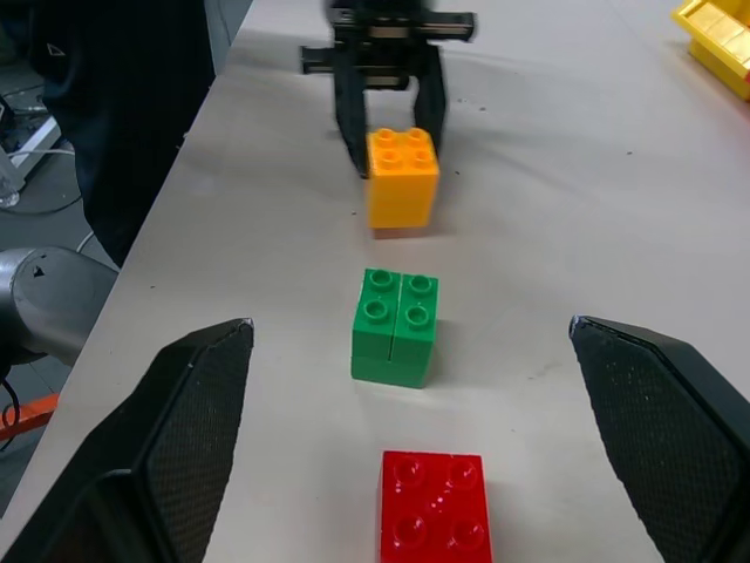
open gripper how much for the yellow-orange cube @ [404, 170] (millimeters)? About 32 millimeters.
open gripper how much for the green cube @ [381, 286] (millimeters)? About 15 millimeters.
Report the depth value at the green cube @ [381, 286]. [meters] About 0.174 meters.
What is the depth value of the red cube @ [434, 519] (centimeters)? About 12.5 centimeters.
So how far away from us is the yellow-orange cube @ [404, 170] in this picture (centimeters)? About 21.2 centimeters.
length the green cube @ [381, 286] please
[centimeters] About 3.4 centimeters.
